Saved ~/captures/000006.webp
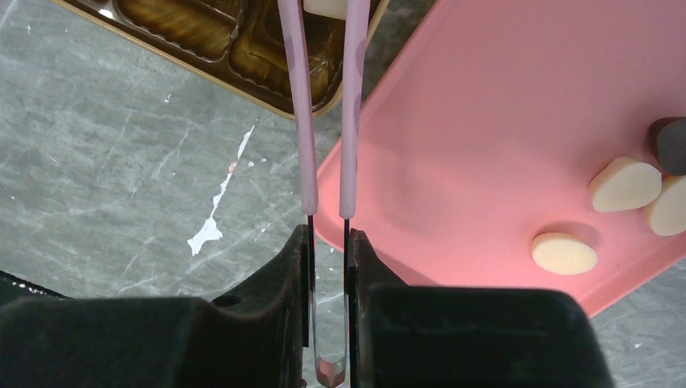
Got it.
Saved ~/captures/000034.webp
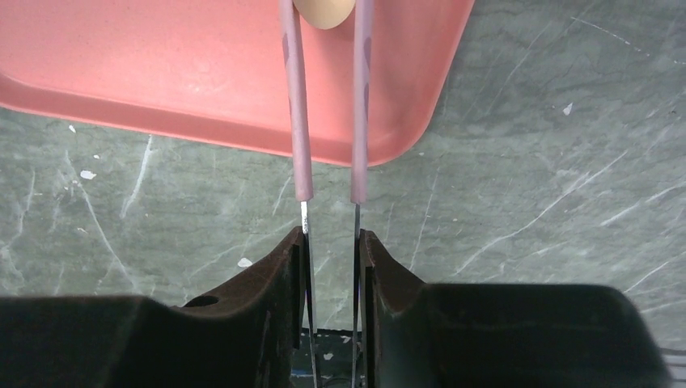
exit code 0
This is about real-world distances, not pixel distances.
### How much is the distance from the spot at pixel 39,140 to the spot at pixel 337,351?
approx 26.3 centimetres

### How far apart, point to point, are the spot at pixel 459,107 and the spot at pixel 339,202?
Straight line: 8.8 centimetres.

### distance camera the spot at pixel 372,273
I'd say 9.3 centimetres.

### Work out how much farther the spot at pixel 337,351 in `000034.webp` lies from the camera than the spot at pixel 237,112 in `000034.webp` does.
Just about 13.5 centimetres.

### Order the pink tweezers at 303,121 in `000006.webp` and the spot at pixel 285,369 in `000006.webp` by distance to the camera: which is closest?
The closer one is the spot at pixel 285,369 in `000006.webp`.

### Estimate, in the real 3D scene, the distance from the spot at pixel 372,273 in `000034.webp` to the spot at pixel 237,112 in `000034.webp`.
That's roughly 12.3 centimetres.

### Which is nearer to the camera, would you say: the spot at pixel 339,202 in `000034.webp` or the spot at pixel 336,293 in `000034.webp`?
Should be the spot at pixel 339,202 in `000034.webp`.

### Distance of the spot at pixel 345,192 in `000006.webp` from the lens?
The depth is 13.2 centimetres.

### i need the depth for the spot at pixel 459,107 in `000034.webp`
Around 18.2 centimetres.

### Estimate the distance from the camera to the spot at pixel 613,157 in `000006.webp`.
Close to 20.1 centimetres.

